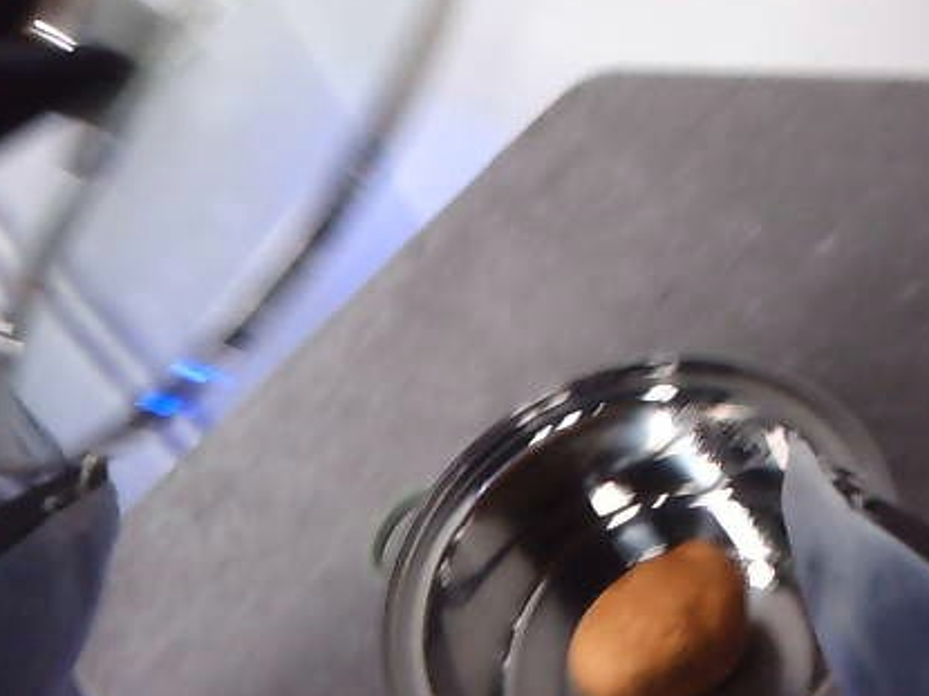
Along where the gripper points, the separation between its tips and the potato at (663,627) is 246 millimeters.
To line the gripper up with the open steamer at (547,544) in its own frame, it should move 51 millimeters to the right and 259 millimeters down.
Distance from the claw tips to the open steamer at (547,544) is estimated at 439 millimeters.
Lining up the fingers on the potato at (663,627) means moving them 92 millimeters to the right and 228 millimeters down.
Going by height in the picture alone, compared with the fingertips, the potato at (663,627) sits lower.
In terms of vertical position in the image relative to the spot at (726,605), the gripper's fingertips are further up.
